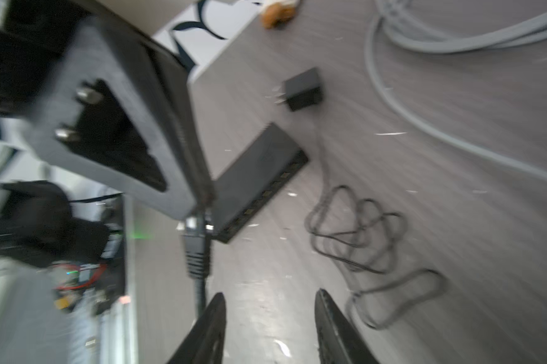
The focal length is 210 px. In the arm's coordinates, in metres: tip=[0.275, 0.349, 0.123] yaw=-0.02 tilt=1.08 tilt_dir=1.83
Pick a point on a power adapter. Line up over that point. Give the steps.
Power adapter: at (303, 93)
Where the gripper would land: (327, 305)
Error right in the image: about 0.010 m, after correcting for the viewing angle (in raw pixels, the point is left of the landing spot)
Error up in the image: about 0.218 m
Image right, in the arm's axes = (cos(yaw), sin(yaw)) = (cos(-0.02), sin(-0.02)) = (1.000, -0.020)
Image up, in the arm's axes = (-sin(yaw), cos(yaw)) = (0.020, 1.000)
Move = error right * image right + error up * image up = 0.010 * (1.000, -0.020) + 0.218 * (0.020, 1.000) = (0.014, 0.218) m
New position = tip + move = (0.275, 0.349) + (0.014, 0.218) = (0.289, 0.567) m
Length of the move = sqrt(0.014^2 + 0.218^2) = 0.218 m
Lined up before the move (within 0.02 m)? 0.218 >= 0.02, so no
